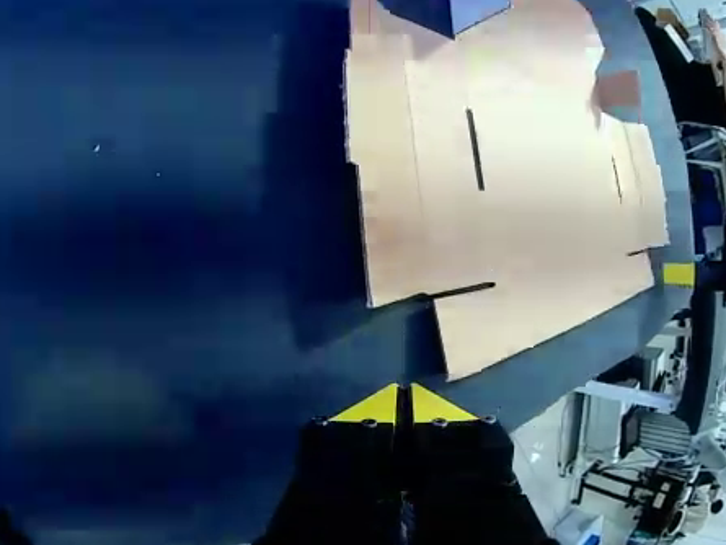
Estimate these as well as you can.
- Please verify whether the lens is less than 30 centimetres from the cardboard near (509, 190).
[A] No
[B] Yes
- B
- Please verify whether the lens is less than 20 centimetres from point (136, 372).
[A] Yes
[B] No
- A
- Please verify whether the lens is less than 51 centimetres from point (658, 443).
[A] Yes
[B] No
- B
- Please verify whether the lens is less than 14 centimetres from point (477, 421).
[A] Yes
[B] No
- A
- Please verify whether the lens is less than 10 centimetres from point (318, 398).
[A] Yes
[B] No
- B
- Please verify whether the lens is less than 6 centimetres from point (384, 201).
[A] Yes
[B] No
- B
- Depth reading at point (436, 239)?
[A] 14.6 centimetres
[B] 27.4 centimetres
[C] 51.5 centimetres
[D] 7.8 centimetres
- A
- From the camera, how far is point (328, 121)?
[A] 1.2 centimetres
[B] 2.7 centimetres
[C] 5.9 centimetres
[D] 12.7 centimetres
- D
